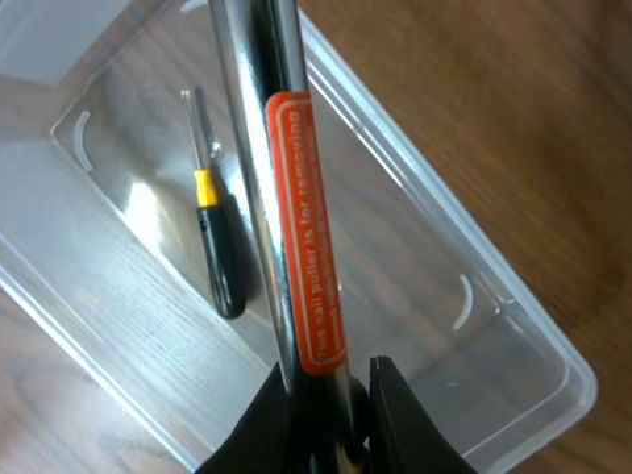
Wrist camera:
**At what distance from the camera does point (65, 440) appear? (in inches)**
roughly 13.5 in

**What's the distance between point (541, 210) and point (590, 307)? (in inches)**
roughly 3.0 in

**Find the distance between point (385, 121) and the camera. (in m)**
roughly 0.265 m

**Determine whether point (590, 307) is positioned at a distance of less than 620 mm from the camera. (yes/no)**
yes

